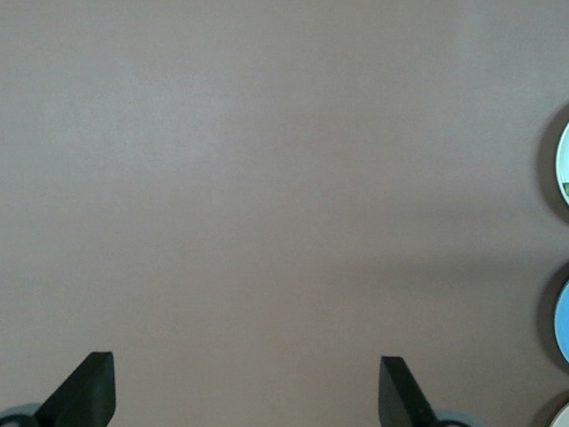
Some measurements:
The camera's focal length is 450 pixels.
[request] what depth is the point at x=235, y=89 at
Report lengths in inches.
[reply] 24.1
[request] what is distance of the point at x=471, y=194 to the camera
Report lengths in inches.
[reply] 24.5
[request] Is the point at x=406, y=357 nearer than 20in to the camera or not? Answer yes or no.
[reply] No.
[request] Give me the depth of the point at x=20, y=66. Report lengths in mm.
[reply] 615
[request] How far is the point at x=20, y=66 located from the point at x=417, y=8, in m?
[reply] 0.549
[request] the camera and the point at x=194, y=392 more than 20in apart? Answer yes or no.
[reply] Yes.
